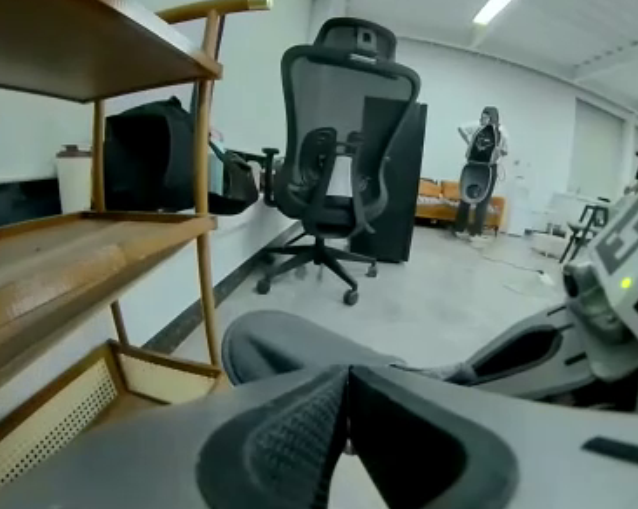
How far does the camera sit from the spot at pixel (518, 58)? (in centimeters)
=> 279.3 cm
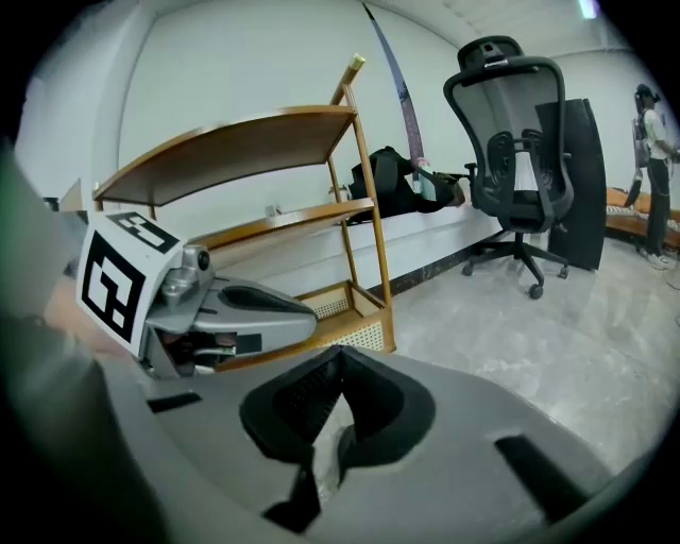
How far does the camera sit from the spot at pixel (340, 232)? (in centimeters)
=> 60.8 cm
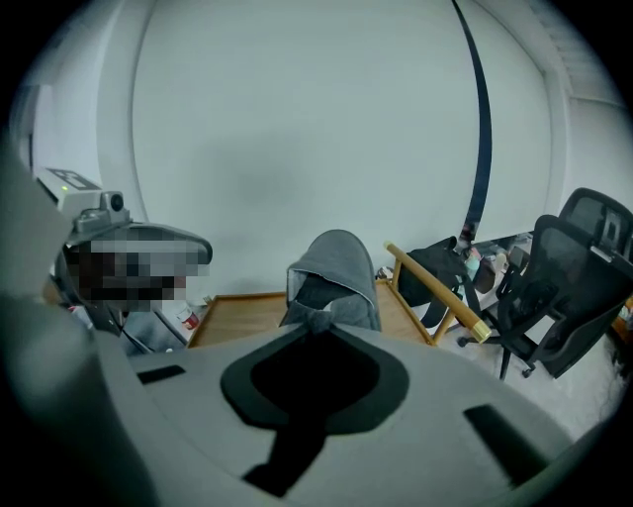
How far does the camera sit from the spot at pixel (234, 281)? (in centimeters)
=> 66.8 cm
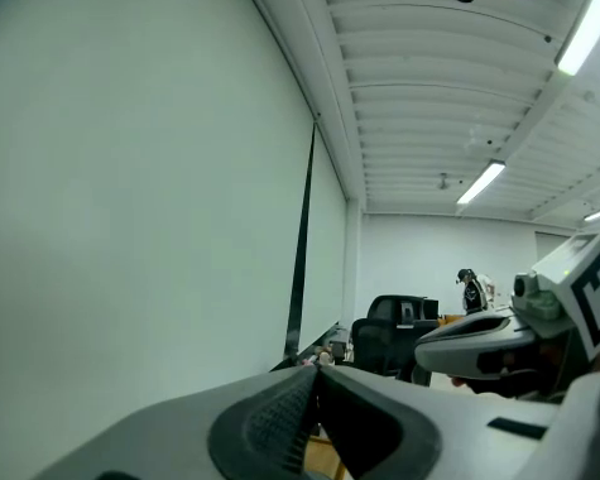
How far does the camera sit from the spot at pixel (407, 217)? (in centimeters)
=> 378.2 cm
